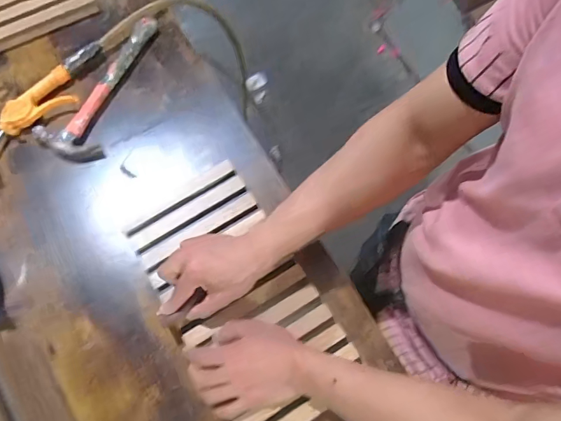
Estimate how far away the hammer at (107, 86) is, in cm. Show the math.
Opposite edges: (157, 21), (37, 142)
Actual span parallel to the image plane ≈ 26.7 cm
Span in the image = sqrt((157 - 37)^2 + (142 - 21)^2) = 170 px
Focal length ≈ 400 px
Distance = focal length * actual span / span in the image = 400 * 26.7 / 170 = 62.8 cm
